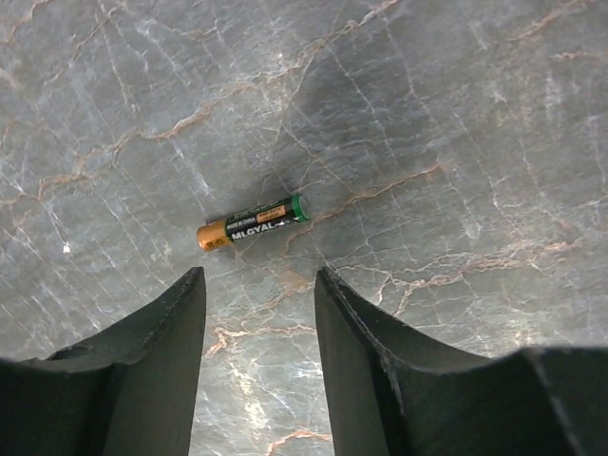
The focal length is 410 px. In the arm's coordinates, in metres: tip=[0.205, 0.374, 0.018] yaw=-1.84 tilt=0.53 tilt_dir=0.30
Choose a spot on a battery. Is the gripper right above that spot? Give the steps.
Battery: at (279, 214)
Spot straight below the gripper: (268, 262)
Error right in the picture ~ 0.006 m
Error up in the picture ~ 0.023 m
Picture right, in the arm's axes = (cos(yaw), sin(yaw)) = (cos(-1.84), sin(-1.84)) = (-0.266, -0.964)
Picture up, in the arm's axes = (-sin(yaw), cos(yaw)) = (0.964, -0.266)
Move = error right * picture right + error up * picture up = 0.006 * (-0.266, -0.964) + 0.023 * (0.964, -0.266) = (0.021, -0.012) m
New position = tip + move = (0.205, 0.374) + (0.021, -0.012) = (0.226, 0.362) m
Distance to move = sqrt(0.021**2 + (-0.012)**2) = 0.024 m
Lined up (within 0.02 m)? 0.024 >= 0.02, so no
